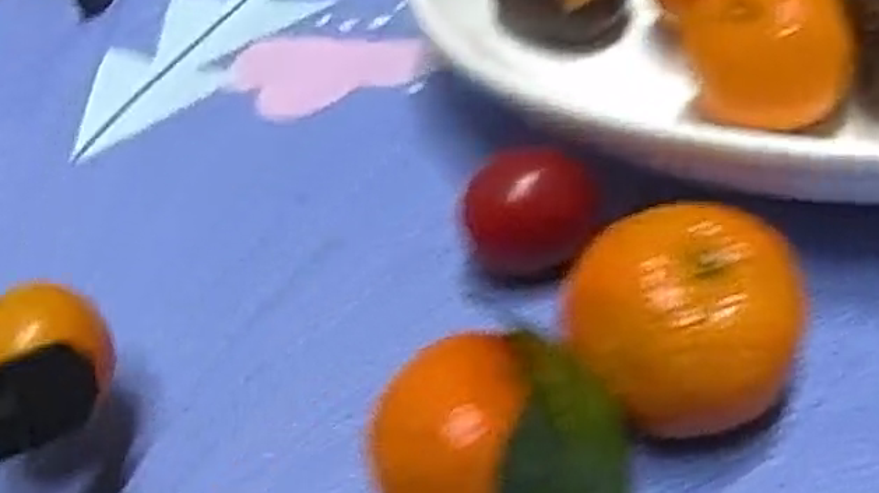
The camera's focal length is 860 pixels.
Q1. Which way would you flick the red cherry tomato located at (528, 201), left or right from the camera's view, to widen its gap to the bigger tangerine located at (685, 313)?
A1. left

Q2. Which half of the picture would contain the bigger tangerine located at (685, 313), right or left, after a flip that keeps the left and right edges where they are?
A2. right

